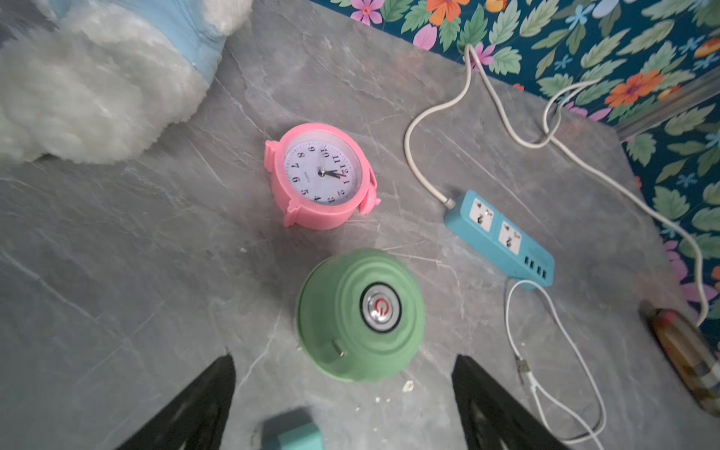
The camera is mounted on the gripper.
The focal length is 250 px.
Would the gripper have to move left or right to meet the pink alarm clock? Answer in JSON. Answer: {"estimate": "left"}
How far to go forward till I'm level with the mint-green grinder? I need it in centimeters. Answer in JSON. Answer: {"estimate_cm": 5}
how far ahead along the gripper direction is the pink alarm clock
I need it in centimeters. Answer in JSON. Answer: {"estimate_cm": 20}
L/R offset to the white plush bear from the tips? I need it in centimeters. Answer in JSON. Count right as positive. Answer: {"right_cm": -14}
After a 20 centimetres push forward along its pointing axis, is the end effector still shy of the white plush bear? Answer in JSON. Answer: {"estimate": false}
